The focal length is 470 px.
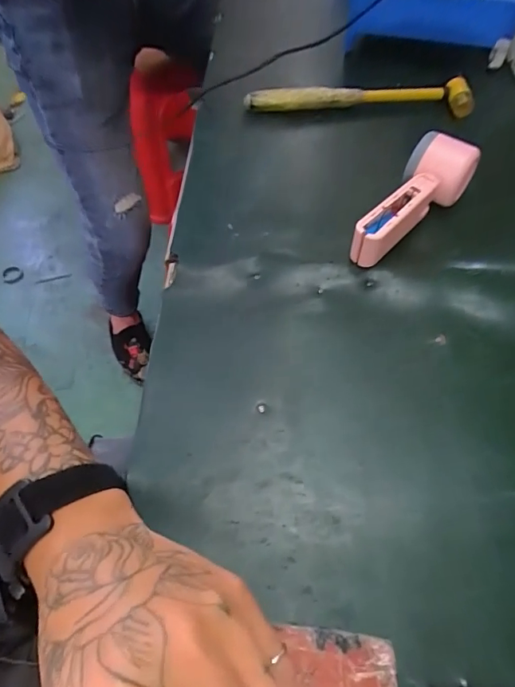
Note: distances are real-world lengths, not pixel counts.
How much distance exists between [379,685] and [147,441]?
205 millimetres

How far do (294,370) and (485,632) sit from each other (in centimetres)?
21.0

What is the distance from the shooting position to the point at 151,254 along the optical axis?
1.39 m

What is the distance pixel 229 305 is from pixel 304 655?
0.26 metres

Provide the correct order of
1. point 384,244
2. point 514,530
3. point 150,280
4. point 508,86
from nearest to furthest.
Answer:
point 514,530 → point 384,244 → point 508,86 → point 150,280

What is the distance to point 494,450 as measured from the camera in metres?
0.35

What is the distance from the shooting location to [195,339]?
39.6cm

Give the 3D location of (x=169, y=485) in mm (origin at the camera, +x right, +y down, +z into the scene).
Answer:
(-62, 100, 328)

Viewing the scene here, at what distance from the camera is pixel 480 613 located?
28.9 centimetres

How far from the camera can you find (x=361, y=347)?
0.39m

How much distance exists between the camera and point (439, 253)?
439mm

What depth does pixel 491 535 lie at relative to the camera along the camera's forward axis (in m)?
0.31

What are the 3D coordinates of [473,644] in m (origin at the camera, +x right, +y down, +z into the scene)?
(0.129, 0.179, 0.278)

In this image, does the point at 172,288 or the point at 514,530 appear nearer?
the point at 514,530

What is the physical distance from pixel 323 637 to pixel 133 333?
3.253 ft

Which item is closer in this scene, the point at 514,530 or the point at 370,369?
the point at 514,530

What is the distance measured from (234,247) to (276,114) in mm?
205

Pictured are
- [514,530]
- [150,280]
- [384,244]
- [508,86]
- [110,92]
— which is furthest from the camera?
[150,280]

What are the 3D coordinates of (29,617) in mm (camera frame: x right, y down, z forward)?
(-121, 145, 248)

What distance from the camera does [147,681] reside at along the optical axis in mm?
169

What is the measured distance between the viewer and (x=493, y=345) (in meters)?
0.39

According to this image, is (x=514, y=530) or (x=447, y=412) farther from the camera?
(x=447, y=412)

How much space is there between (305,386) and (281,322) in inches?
2.39
